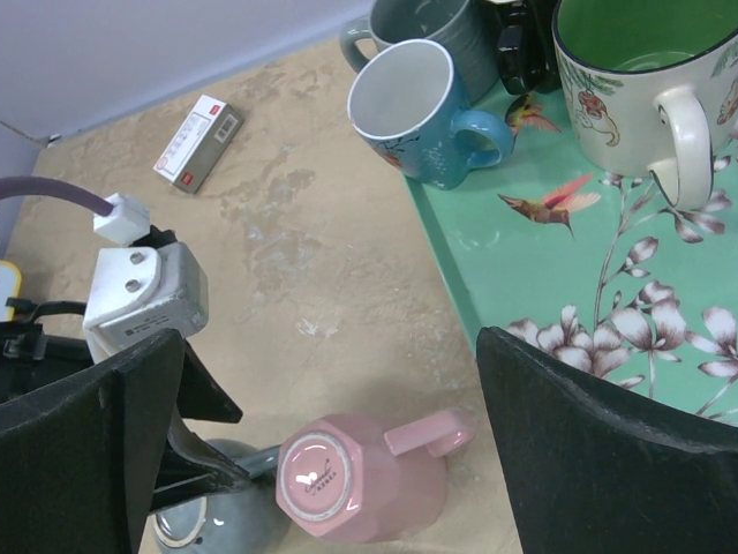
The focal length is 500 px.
Q: Suppose a fan blew on the green tray @ column 686, row 283 from the side that faces the centre of the picture. Which way would it get pushed, left or right?
A: right
Q: To drag the green tray @ column 686, row 283 toward the centre of the photo, which way should it be pulled, left or right?
A: left
